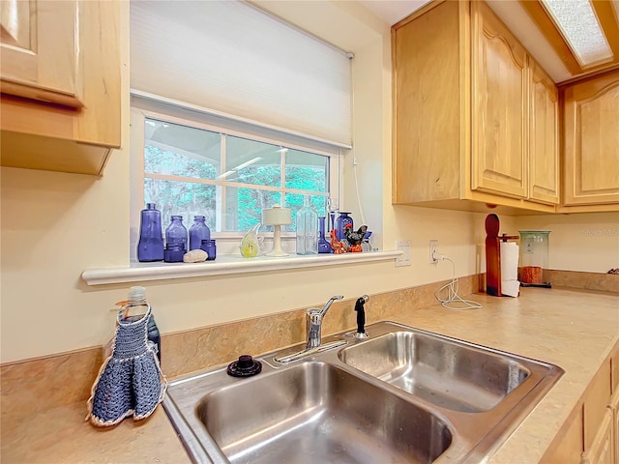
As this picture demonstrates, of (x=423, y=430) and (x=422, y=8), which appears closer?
(x=423, y=430)

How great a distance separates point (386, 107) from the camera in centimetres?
140

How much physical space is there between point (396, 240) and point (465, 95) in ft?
2.12

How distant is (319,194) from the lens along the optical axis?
4.85ft

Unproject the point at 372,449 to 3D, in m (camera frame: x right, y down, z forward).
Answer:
(0.16, 0.54, 0.76)

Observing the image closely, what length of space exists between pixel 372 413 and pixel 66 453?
25.2 inches

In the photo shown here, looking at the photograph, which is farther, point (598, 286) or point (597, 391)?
point (598, 286)

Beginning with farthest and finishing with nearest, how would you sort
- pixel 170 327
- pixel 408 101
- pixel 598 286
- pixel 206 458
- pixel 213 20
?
pixel 598 286
pixel 408 101
pixel 213 20
pixel 170 327
pixel 206 458

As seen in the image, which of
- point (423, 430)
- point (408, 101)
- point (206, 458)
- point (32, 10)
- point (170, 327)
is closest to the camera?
point (32, 10)

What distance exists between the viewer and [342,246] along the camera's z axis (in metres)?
1.27

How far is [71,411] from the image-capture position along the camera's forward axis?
642 mm

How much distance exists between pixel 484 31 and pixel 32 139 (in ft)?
5.00

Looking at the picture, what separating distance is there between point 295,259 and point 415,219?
0.77 metres

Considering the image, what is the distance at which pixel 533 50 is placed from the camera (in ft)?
5.08

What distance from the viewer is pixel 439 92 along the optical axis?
125 cm

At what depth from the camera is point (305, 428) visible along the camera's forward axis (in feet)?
2.72

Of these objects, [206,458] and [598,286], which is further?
[598,286]

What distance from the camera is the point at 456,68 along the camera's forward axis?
120 cm

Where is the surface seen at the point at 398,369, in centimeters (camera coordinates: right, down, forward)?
(33, 51, 114)

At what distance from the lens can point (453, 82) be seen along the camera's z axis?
121cm

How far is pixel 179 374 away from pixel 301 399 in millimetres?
341

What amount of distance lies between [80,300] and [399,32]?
1581 mm

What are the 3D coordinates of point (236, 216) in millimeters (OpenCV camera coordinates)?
(-286, -63, 1200)
